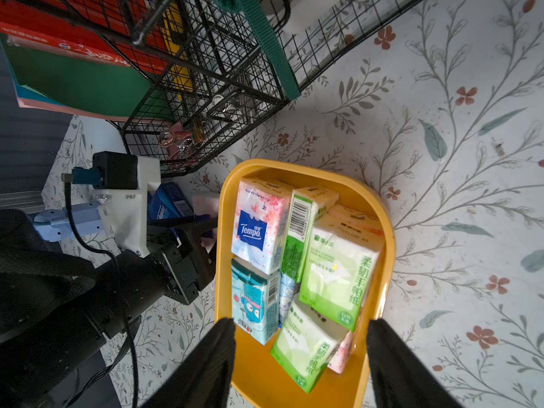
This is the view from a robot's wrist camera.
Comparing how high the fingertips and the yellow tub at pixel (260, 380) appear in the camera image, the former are higher.
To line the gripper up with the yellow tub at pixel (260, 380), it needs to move 2 inches to the left.
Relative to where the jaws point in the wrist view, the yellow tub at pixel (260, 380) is 8 inches down.
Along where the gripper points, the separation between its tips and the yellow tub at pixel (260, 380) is 3 inches.
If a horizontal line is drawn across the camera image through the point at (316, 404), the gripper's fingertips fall above it.
